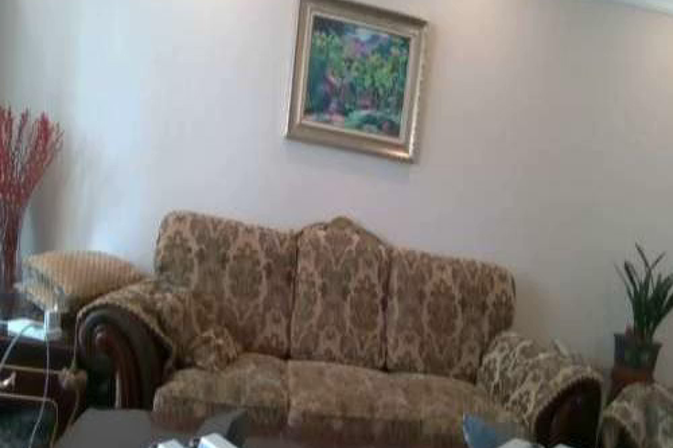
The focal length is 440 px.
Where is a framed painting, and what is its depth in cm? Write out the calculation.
Position in the image: (360, 53)
Edges: (294, 69), (420, 82)
Size in the image = √((420 - 294)² + (82 - 69)²) = 127 px
Physical size ≈ 76.9 cm
Depth = focal length × physical size / size in the image = 440 × 76.9 / 127 = 266.4 cm
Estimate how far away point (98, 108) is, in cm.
249.5
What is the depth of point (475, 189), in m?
2.781
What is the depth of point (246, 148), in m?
2.608
